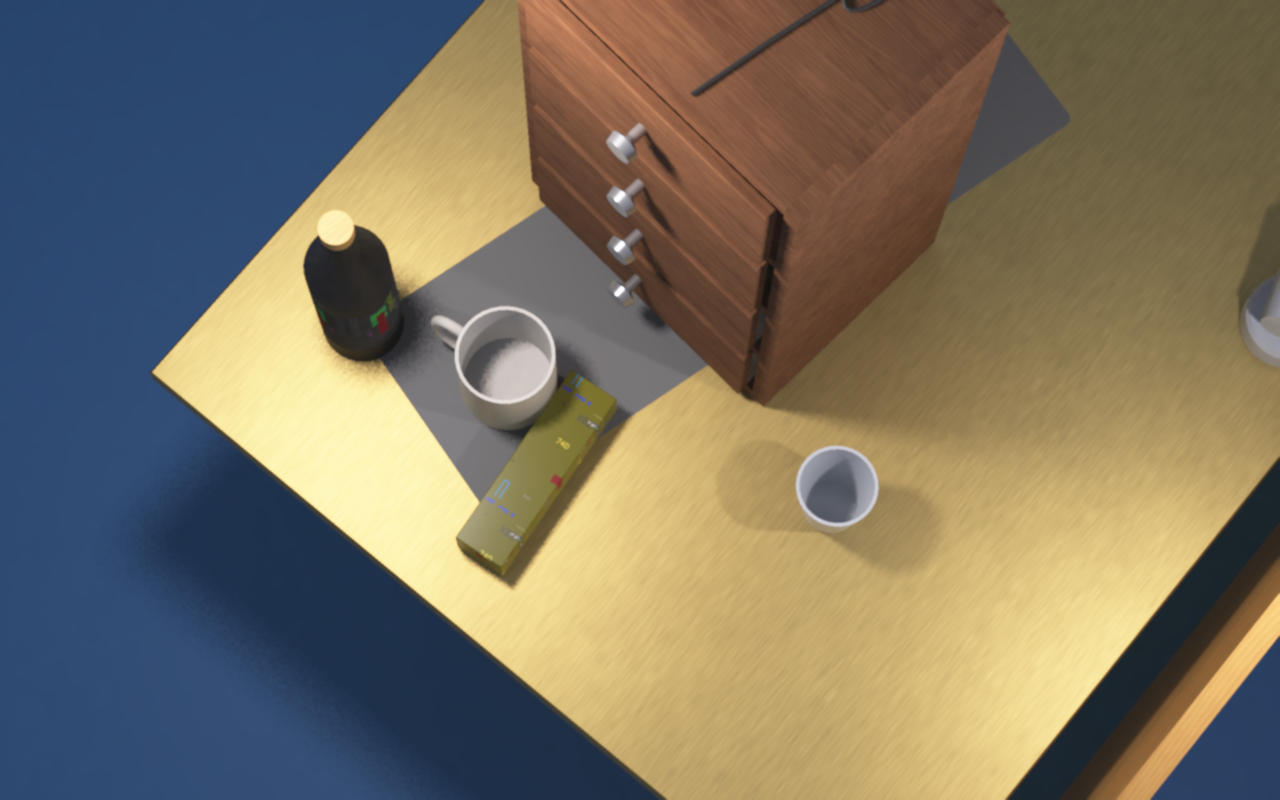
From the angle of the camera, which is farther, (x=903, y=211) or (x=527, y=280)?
(x=527, y=280)

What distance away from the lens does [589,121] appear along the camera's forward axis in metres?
2.562

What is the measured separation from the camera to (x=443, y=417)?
290.2cm

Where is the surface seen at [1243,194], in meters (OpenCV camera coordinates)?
(0.567, -0.193, 2.960)

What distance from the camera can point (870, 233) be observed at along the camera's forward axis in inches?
103.46

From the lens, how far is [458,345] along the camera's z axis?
2.812 meters

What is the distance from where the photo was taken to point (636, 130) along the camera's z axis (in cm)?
243.8

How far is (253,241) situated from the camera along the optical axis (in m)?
3.577

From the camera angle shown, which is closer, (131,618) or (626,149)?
(626,149)

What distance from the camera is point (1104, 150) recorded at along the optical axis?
2969 millimetres

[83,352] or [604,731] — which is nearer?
[604,731]

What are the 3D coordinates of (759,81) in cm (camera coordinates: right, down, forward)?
(9.0, -24.0, 237.2)

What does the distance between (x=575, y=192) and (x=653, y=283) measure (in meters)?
0.107

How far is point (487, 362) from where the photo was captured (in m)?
2.911

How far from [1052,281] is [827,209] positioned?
1.972ft

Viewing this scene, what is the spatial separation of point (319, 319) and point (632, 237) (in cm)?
31.8

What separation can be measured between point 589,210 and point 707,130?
17.95 inches
